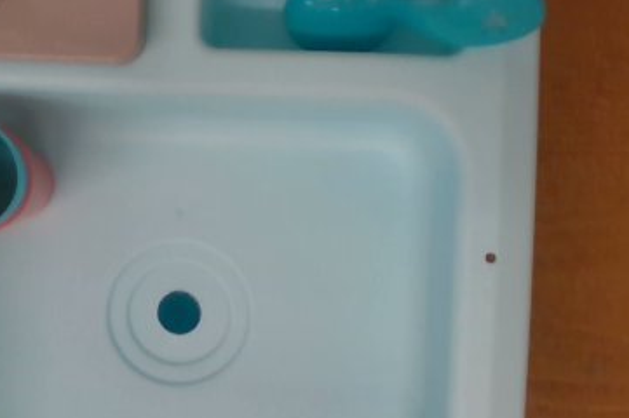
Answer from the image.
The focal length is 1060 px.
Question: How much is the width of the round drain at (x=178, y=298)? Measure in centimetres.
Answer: 5.8 cm

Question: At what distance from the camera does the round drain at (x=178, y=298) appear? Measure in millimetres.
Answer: 438 mm

